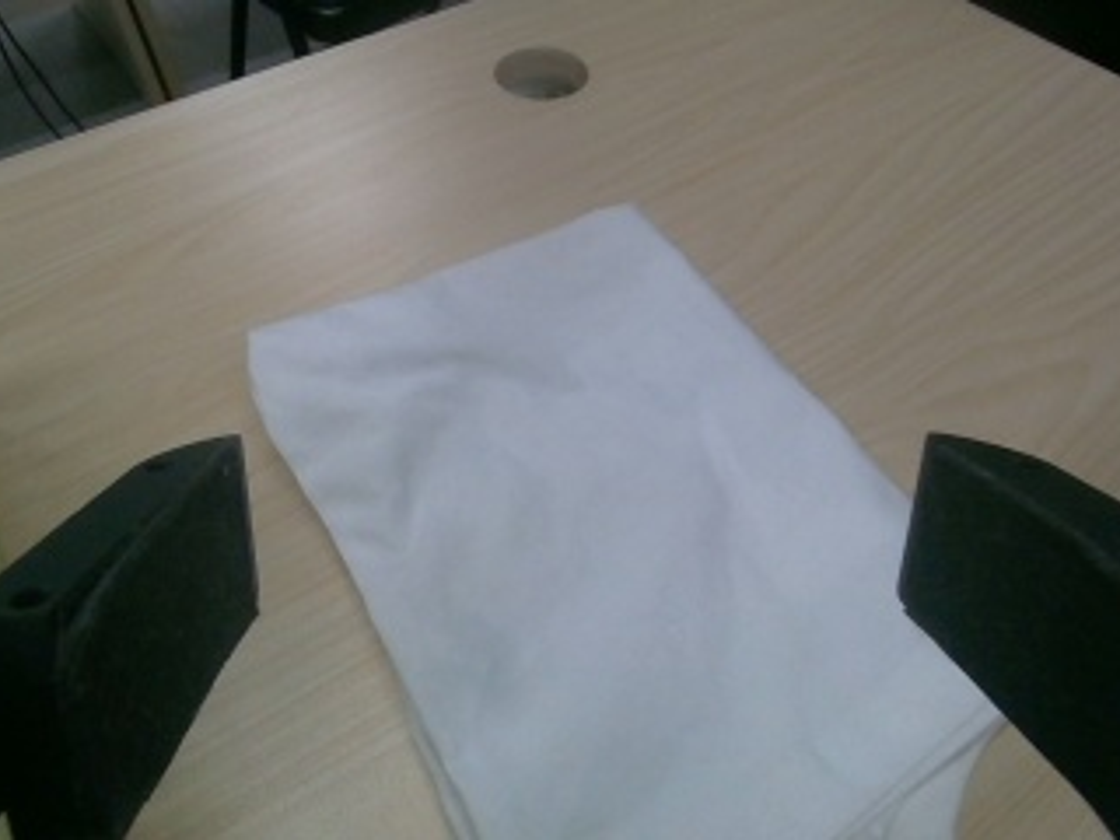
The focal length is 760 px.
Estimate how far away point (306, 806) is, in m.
0.203
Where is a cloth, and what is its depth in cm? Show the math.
Location: (600, 509)
Opposite edges: (404, 678), (870, 458)
Apparent span = √((870 - 404)² + (678 - 458)²) = 515 px
Real span ≈ 16.5 cm
Depth = focal length × real span / apparent span = 760 × 16.5 / 515 = 24.3 cm
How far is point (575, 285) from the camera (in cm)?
29.0
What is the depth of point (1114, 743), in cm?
6.6
